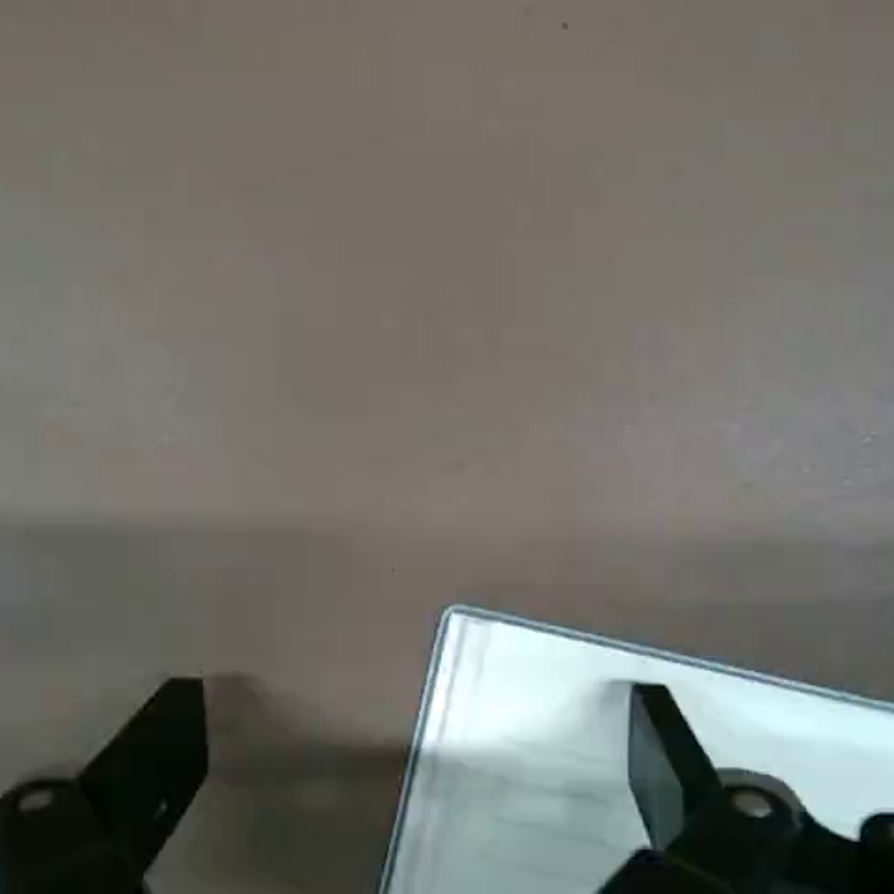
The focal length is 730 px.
**Question:** Looking at the image, how far left or right of the fingertips is the notebook near (516, 805)?
**Answer:** right: 20 mm

